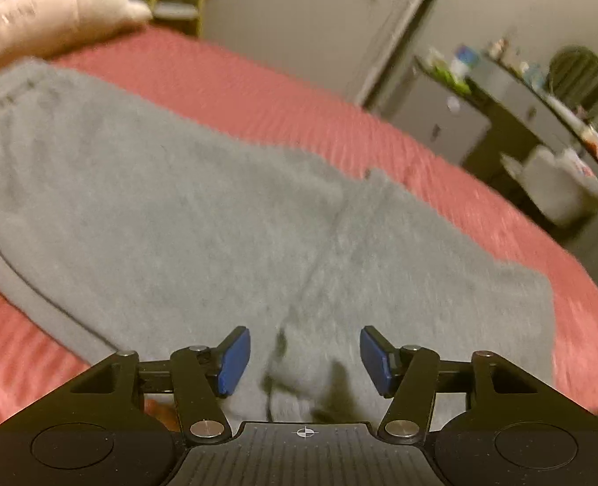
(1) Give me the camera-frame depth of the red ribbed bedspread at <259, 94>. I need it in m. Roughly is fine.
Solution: roughly 0.45 m
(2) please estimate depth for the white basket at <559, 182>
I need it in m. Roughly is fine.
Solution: roughly 1.11 m
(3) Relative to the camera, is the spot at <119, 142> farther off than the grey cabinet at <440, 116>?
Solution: no
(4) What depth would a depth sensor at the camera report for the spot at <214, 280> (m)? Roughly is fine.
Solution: roughly 0.22 m
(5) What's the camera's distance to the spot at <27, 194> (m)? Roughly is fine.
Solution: roughly 0.19 m
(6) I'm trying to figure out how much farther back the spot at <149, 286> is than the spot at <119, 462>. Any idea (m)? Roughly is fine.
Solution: roughly 0.15 m
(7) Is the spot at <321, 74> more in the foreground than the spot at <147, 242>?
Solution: no
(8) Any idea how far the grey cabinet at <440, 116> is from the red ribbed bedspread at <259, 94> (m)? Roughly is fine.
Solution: roughly 1.17 m
